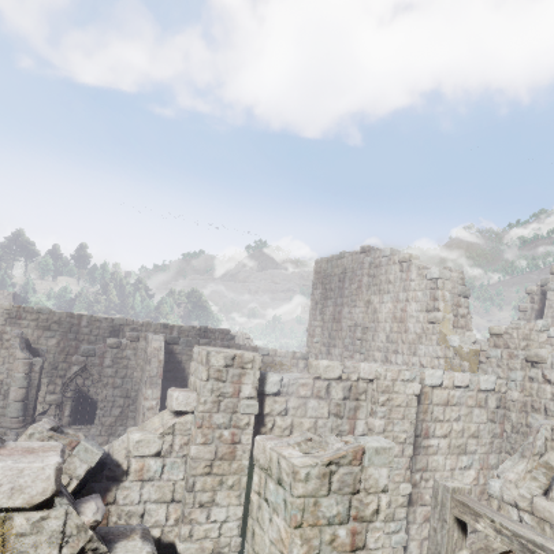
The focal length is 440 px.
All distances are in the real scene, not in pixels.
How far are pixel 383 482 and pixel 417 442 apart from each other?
7.49 meters

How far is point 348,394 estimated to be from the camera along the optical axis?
434 inches

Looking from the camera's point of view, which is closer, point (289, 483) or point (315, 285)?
point (289, 483)

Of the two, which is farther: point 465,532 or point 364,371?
point 364,371

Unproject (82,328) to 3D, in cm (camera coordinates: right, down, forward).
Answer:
(-1074, 307, 2552)

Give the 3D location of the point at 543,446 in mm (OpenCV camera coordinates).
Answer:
(5072, 3230, 7608)

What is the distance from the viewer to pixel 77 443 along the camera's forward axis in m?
8.25

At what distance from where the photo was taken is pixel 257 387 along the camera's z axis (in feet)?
32.1

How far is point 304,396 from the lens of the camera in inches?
415

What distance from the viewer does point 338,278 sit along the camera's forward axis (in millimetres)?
25644

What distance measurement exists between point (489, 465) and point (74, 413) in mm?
21616

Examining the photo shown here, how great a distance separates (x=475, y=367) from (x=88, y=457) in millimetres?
12651

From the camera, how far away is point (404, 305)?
1956 cm

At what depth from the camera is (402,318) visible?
19.5 meters

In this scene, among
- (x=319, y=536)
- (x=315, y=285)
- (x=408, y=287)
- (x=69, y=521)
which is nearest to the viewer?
(x=69, y=521)

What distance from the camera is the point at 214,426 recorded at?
9322 millimetres

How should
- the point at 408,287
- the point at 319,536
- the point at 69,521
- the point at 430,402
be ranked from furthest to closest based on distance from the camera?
the point at 408,287 → the point at 430,402 → the point at 319,536 → the point at 69,521

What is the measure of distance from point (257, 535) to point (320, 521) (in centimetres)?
107

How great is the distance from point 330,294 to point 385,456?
21.3m

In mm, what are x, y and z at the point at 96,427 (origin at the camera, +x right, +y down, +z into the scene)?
(-8739, 7488, 21809)

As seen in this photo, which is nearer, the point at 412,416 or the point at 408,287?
the point at 412,416

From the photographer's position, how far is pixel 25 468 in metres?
3.98

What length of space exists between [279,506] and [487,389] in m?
10.4
